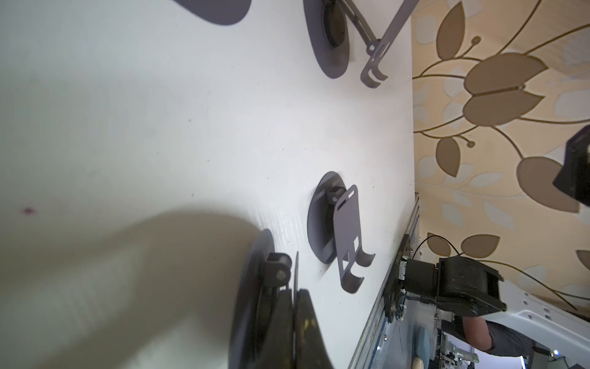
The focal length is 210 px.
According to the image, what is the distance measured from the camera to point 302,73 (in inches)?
6.55

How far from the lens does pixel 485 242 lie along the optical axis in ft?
1.996

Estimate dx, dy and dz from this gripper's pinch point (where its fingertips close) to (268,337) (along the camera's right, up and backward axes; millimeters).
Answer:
(-9, 4, 29)

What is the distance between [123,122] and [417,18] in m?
0.719

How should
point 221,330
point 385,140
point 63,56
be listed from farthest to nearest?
point 385,140 > point 221,330 > point 63,56

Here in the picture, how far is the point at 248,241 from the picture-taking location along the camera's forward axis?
0.421ft

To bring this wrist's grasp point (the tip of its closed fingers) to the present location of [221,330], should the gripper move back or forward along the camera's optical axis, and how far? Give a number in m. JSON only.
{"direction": "forward", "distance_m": 0.020}

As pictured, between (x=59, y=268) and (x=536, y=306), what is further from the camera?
(x=536, y=306)

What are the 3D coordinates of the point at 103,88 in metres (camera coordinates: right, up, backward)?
(-0.069, 0.032, -0.074)

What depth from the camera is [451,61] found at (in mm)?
530

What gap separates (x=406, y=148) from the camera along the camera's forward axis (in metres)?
0.483

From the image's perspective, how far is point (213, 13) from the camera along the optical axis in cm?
10.5

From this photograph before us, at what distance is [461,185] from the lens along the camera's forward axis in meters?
0.601

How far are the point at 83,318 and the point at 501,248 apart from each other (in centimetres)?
85.6

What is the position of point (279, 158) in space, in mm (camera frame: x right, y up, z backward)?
(-11, 17, -148)

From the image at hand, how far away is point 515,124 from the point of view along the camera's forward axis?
0.498 meters

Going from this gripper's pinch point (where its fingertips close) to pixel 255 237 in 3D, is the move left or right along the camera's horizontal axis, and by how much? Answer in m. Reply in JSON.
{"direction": "left", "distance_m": 0.025}

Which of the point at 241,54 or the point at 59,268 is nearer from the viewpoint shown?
the point at 59,268

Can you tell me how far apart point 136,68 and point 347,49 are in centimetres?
20.9

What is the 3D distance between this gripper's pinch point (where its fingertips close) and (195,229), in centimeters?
5.8

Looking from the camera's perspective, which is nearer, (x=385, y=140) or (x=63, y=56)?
(x=63, y=56)

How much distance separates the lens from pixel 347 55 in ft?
0.738

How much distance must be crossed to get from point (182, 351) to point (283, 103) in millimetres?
148

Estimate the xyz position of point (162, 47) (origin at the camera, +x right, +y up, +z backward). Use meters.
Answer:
(-0.057, 0.055, -0.088)

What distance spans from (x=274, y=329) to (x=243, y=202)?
7.0 centimetres

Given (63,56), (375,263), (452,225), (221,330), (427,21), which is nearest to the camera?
(63,56)

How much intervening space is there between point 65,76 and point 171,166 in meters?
0.041
